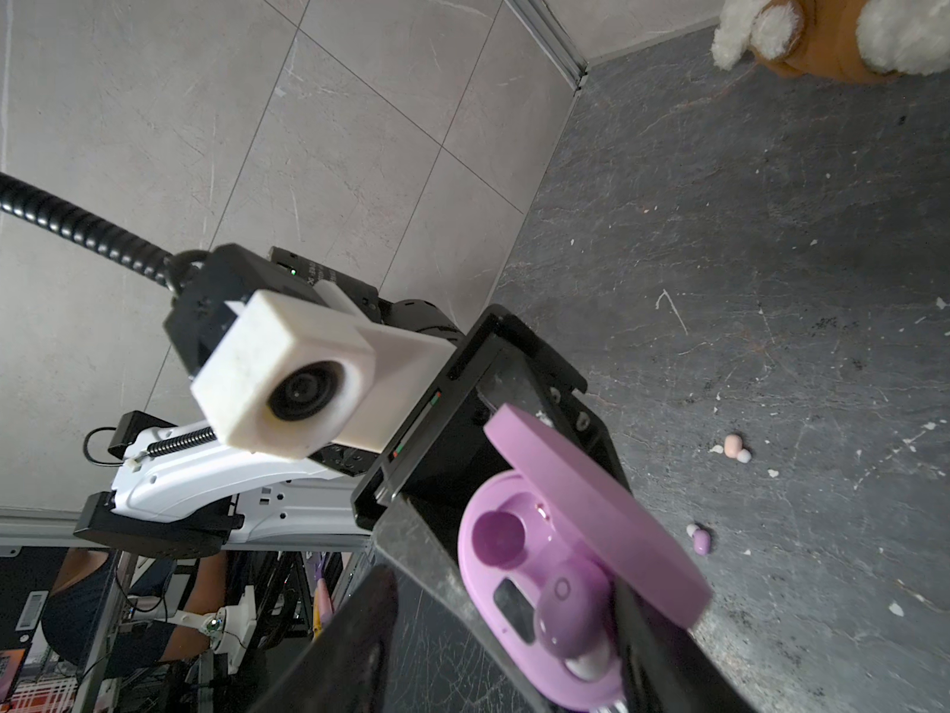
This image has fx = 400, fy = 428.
Which direction must the lilac case seen at (628, 551) be moved, horizontally, to be centred in the photograph?

left

From the viewpoint of the camera, is the lilac case seen at (628, 551) to the right or left of the teddy bear?

left

To bring the lilac earbud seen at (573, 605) to the teddy bear, is the motion to the right or to the left in the image?

right

Does the width of the lilac earbud exceed 3.9 cm? Yes or no?

no

